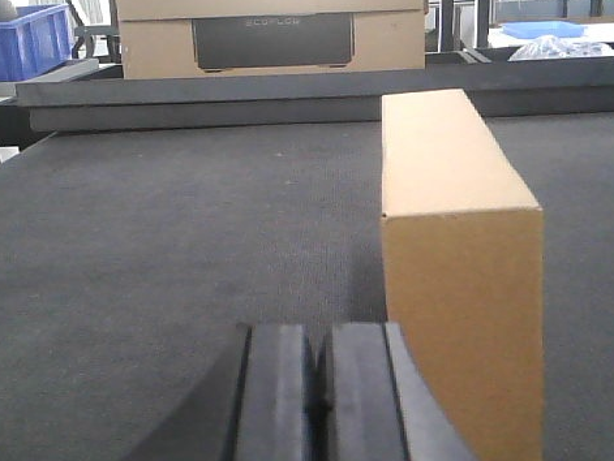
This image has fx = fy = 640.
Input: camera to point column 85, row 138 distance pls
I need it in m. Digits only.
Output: 0.998
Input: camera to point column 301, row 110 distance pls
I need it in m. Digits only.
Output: 0.975
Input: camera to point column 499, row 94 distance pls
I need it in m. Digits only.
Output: 0.962
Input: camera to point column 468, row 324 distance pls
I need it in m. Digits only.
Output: 0.215
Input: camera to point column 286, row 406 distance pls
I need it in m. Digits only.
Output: 0.091
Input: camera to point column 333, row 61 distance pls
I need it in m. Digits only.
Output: 0.970
